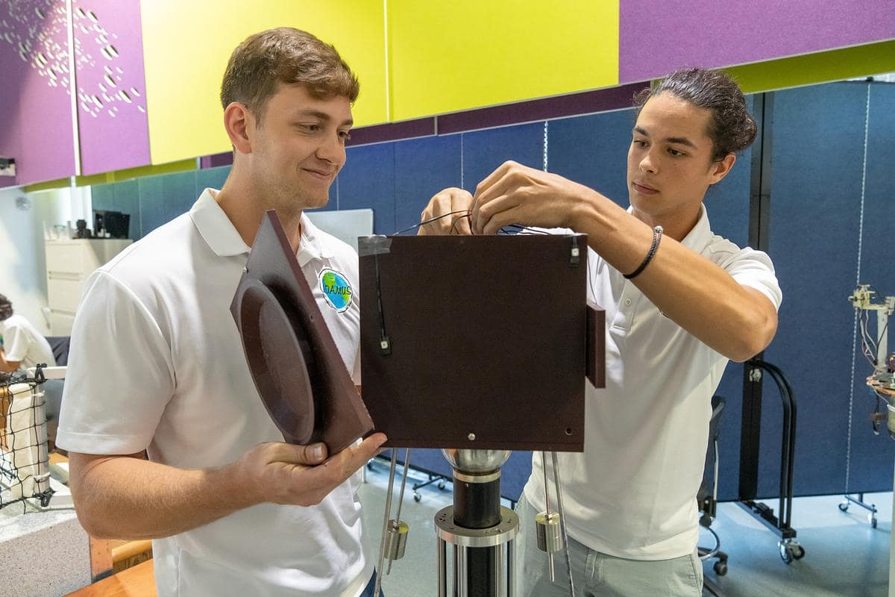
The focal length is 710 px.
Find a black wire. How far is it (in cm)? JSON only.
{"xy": [431, 220], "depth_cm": 93.0}
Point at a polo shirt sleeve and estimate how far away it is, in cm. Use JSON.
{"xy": [113, 372], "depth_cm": 97.3}
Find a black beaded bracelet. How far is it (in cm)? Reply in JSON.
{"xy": [648, 255], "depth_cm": 83.0}
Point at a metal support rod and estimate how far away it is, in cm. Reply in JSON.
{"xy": [547, 510], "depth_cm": 82.4}
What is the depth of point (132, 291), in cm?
98.9
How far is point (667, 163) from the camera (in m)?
1.156
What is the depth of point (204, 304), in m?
1.040
